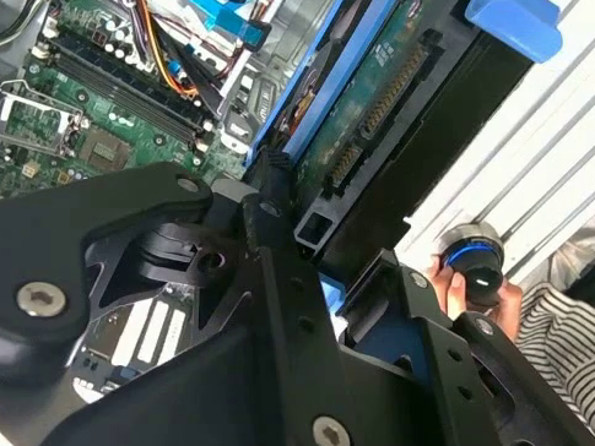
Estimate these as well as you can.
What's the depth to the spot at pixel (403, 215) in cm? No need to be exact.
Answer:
About 13cm.
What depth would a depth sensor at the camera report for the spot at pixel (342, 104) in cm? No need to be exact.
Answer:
About 14cm.
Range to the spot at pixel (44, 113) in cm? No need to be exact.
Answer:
About 43cm.
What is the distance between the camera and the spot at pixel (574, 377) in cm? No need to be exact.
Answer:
About 80cm.
